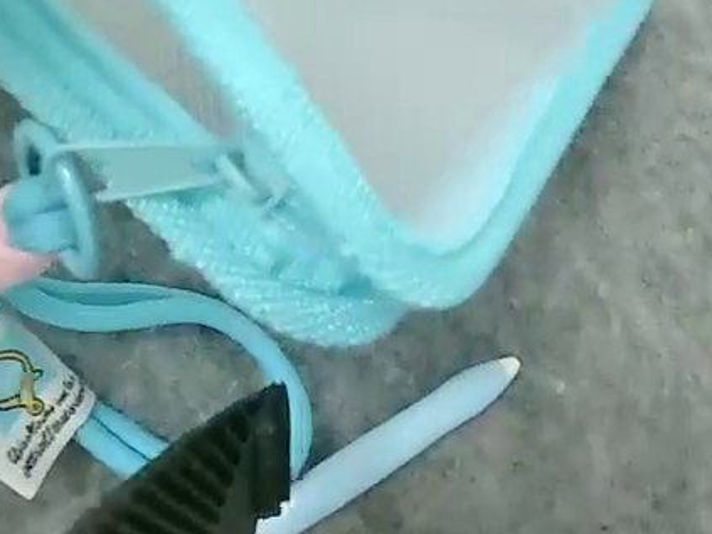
Q: How distant is the surface at (x=69, y=115) from the surface at (x=478, y=349)?
A: Just about 5.0 inches.
Q: Distance of the surface at (x=369, y=238) from the lens?
A: I'd estimate 4.3 inches.
Q: How far from the camera would you say the surface at (x=487, y=496) is?
A: Approximately 7.6 inches.
Q: I'd like the distance from the camera to the surface at (x=478, y=349).
A: Estimated at 8.1 inches.
Q: For the log: distance between the surface at (x=571, y=477) and the surface at (x=487, y=354)?
A: Estimated: 1.6 inches.
